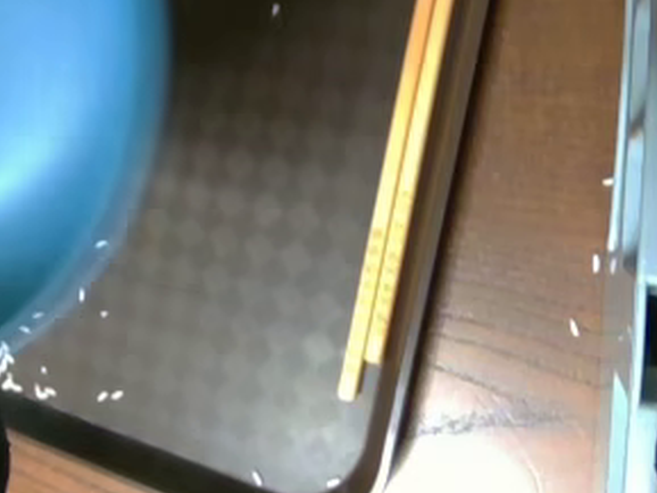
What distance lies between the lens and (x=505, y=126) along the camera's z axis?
0.950 feet

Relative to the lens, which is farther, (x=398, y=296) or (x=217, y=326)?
(x=217, y=326)

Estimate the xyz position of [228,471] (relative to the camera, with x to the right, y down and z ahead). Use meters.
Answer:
(-0.044, 0.099, 0.337)

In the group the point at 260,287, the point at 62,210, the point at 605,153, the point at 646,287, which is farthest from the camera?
the point at 260,287

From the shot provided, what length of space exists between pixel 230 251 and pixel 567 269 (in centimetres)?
14.3

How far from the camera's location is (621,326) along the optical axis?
23.5cm

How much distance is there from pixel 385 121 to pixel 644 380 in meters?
0.15

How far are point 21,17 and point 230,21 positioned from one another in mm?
124

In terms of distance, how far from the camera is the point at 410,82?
29.5cm

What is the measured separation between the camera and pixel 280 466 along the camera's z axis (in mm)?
328

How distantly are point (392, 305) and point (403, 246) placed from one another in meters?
0.03

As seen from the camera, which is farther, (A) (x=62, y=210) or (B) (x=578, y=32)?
(B) (x=578, y=32)

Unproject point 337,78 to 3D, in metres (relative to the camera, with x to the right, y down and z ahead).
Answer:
(0.004, -0.071, 0.308)

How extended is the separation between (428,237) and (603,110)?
0.08m

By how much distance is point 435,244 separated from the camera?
29.7cm

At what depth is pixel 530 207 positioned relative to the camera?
0.29 meters

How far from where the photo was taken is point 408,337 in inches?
11.86

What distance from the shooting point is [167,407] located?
347mm

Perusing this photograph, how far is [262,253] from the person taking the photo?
32.5cm

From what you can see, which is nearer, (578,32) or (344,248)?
(578,32)

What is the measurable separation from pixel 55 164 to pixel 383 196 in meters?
0.13

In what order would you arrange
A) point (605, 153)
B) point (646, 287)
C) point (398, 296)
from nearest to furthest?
point (646, 287), point (605, 153), point (398, 296)

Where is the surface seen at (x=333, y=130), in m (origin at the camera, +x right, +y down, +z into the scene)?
(0.002, -0.049, 0.310)
